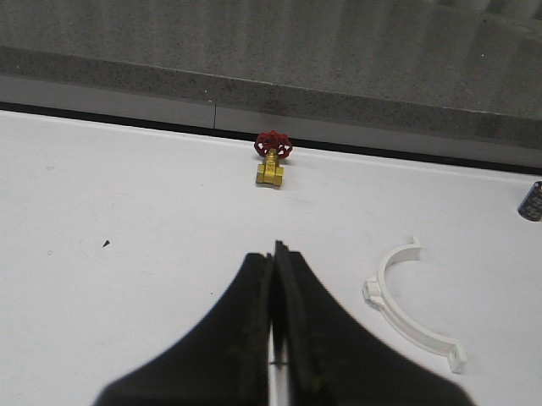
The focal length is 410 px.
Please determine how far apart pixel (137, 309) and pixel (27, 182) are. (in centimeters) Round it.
23 centimeters.
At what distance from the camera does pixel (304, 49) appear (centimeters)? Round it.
67 centimeters.
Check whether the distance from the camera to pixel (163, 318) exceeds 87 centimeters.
No.
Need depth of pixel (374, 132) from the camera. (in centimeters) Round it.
61 centimeters.
